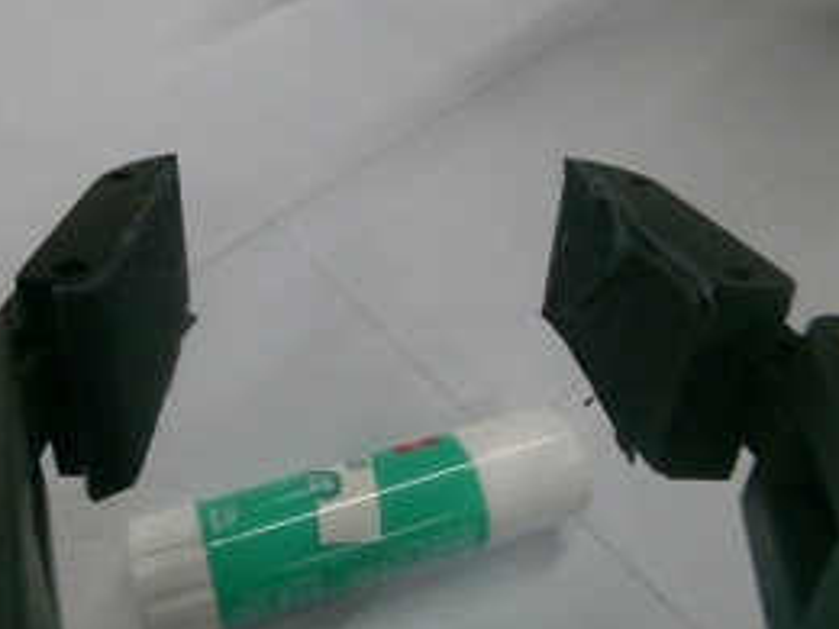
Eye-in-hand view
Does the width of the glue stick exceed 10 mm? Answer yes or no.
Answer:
yes
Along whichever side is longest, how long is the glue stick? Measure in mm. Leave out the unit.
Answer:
95
